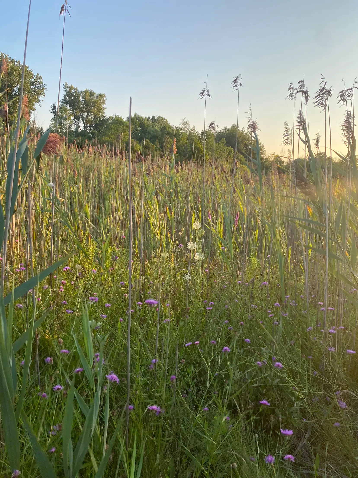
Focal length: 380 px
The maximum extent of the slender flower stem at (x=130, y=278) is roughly 1.49 m.
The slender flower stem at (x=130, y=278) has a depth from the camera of 1.65 m.
